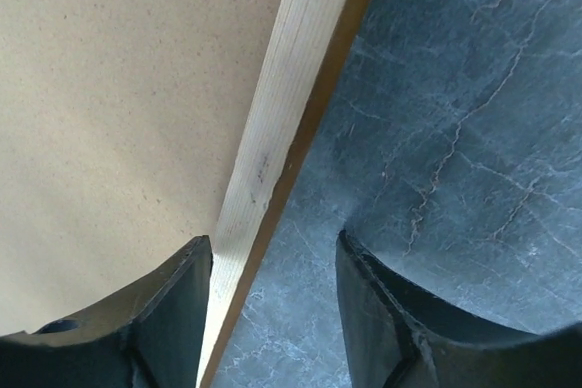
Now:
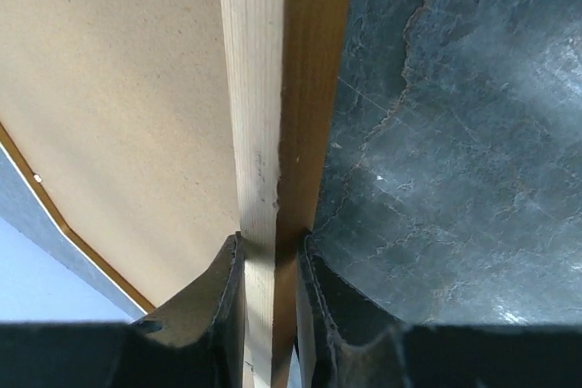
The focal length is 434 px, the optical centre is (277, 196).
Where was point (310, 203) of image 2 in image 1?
moved
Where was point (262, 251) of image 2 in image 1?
moved
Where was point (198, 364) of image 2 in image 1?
on the gripper
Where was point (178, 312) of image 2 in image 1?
on the gripper
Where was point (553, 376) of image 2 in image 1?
on the gripper
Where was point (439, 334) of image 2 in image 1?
on the gripper
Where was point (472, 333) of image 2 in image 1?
on the gripper
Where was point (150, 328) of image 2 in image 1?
on the gripper
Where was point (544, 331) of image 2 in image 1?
on the gripper
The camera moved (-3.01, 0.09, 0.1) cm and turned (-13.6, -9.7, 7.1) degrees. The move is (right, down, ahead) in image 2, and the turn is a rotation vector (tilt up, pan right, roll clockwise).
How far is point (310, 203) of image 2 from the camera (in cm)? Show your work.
Same point in image 1: it moved, so can't triangulate
Depth by eye ≈ 13.6 cm
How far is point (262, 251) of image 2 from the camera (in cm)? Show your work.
Same point in image 1: it moved, so can't triangulate
Depth by eye ≈ 14.5 cm
